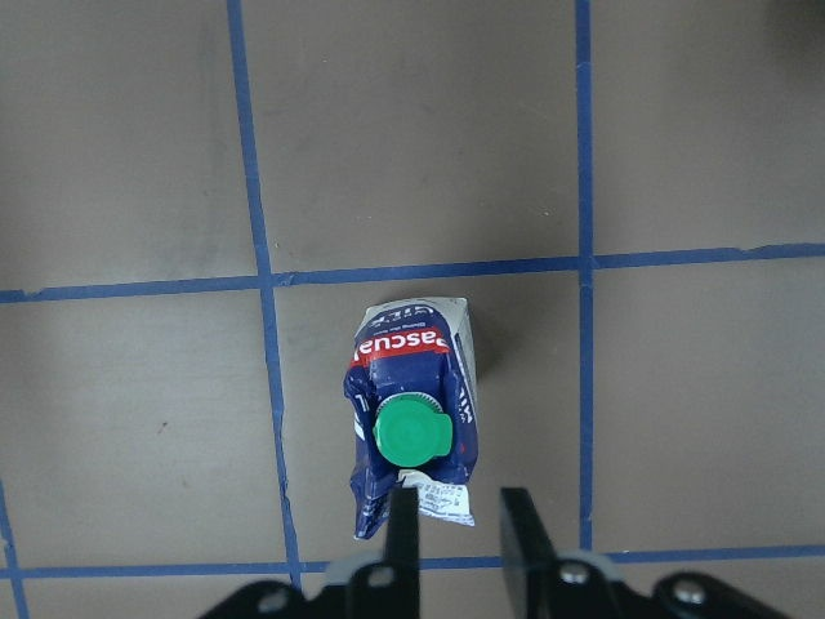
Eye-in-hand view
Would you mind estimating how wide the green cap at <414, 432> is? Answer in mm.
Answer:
~34 millimetres
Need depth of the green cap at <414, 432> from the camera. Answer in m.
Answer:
~0.265 metres
